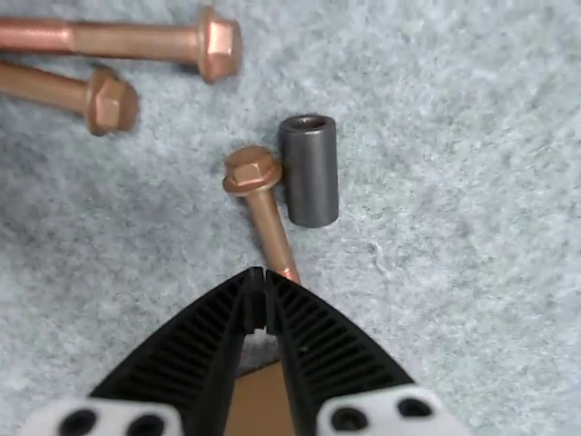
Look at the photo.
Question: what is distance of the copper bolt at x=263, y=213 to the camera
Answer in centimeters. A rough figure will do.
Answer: 14 cm

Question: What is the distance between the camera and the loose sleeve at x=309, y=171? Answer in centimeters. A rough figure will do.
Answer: 13 cm

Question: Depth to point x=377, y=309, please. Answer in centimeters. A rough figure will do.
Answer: 19 cm

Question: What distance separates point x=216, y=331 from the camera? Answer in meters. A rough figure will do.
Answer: 0.10 m

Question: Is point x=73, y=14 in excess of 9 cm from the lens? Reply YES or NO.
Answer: YES

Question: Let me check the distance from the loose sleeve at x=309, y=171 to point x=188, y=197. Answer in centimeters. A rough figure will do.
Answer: 5 cm

